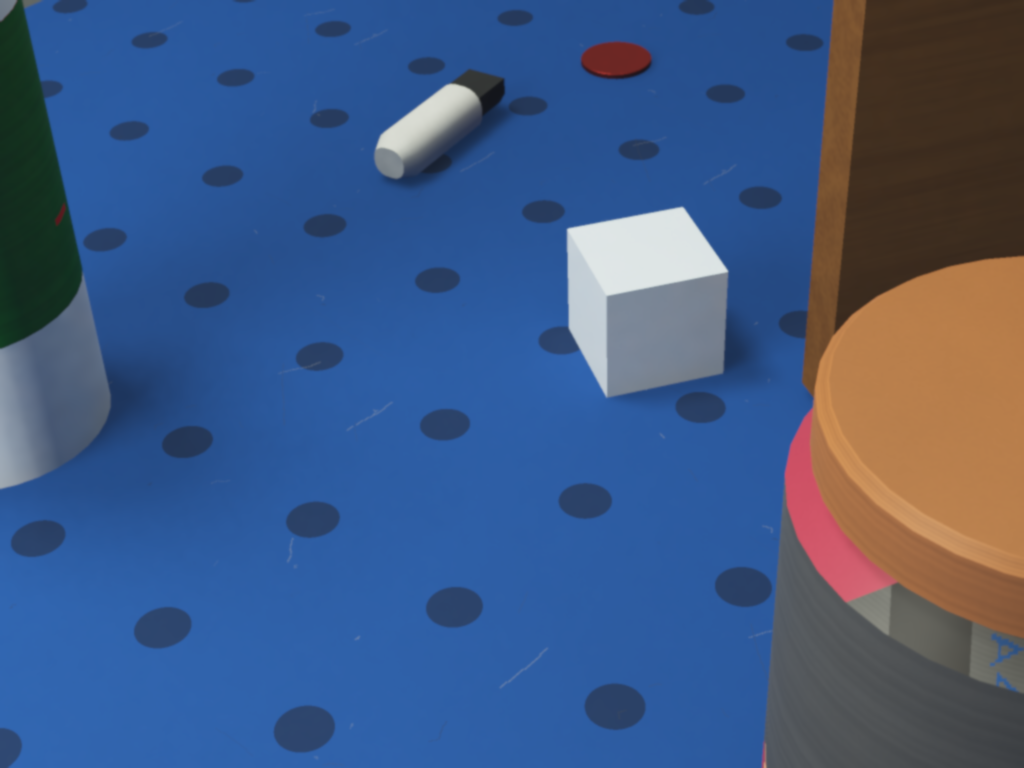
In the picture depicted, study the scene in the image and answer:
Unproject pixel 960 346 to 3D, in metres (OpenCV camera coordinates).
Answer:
(0.071, -0.006, 0.275)

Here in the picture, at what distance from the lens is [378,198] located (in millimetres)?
531

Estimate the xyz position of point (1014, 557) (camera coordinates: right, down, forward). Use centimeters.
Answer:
(6.9, 2.4, 23.8)

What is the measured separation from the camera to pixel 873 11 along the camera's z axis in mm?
370

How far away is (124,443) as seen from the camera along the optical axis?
442 millimetres

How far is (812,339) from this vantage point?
43.4 cm

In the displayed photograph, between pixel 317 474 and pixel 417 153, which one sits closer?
pixel 317 474

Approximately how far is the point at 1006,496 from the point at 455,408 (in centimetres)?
21.8

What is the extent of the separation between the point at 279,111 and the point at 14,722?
0.867 ft

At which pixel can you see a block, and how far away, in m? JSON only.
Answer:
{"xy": [646, 301], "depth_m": 0.435}

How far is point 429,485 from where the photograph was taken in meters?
0.425

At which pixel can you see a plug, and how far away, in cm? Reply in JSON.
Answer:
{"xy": [437, 124], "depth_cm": 53.9}

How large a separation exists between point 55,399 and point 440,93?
0.181 metres

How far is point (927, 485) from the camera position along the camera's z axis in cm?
25.0

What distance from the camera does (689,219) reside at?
0.456m

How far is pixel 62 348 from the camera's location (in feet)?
1.385

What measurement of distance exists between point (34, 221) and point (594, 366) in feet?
0.479

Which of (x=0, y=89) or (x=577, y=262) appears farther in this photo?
(x=577, y=262)

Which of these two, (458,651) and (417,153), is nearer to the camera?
(458,651)
